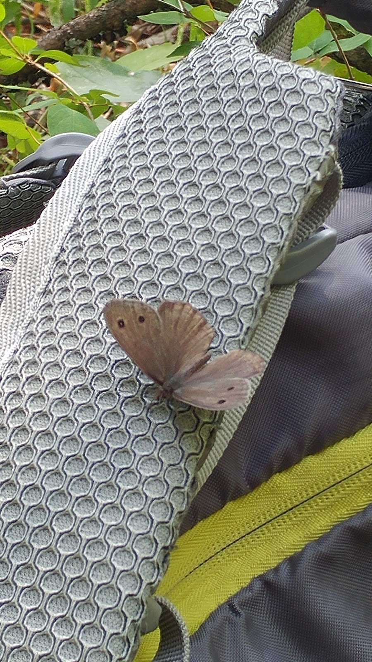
Prompt: How far away from the viewer does the butterfly forewing at [220, 381] sit? Measure in cm.
Response: 27.5

Prompt: Which sits in front relative to the camera, the brown butterfly or the green leaf at [107, 79]?
Response: brown butterfly

Prompt: Identify whichever of the spot at [89, 359] and the plant stem at [337, 45] lies farther from the camera.
Response: plant stem at [337, 45]

